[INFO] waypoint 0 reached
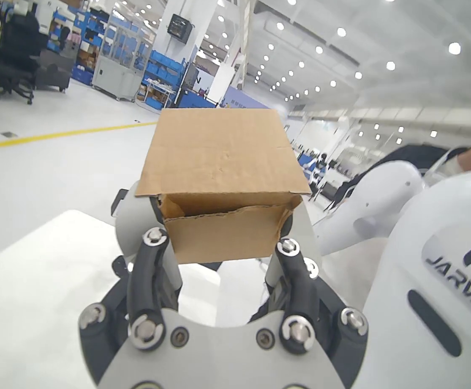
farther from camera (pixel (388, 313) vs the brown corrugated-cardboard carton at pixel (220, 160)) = Pixel (388, 313)
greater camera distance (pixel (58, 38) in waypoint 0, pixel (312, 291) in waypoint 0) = Pixel (58, 38) in waypoint 0
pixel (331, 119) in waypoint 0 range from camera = 8.3 m
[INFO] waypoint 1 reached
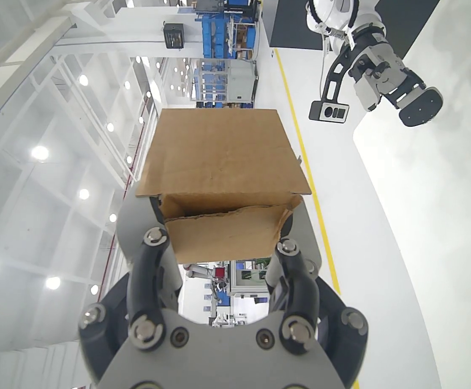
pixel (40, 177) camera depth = 5.3 m
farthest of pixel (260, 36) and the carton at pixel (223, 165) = Pixel (260, 36)
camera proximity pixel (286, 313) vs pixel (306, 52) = Pixel (286, 313)
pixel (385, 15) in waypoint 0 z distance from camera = 5.1 m
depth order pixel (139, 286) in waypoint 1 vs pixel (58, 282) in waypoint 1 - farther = Pixel (58, 282) in waypoint 1
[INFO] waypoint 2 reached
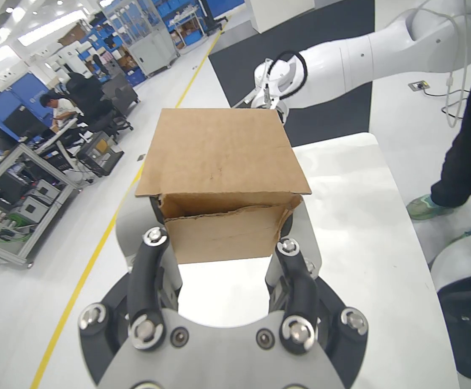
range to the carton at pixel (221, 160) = 0.1 m
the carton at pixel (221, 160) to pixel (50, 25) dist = 8.8 m
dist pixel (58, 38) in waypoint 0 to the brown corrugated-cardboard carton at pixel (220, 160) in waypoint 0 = 5.3 m
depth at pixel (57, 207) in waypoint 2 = 2.4 m
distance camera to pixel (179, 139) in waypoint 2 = 0.1 m
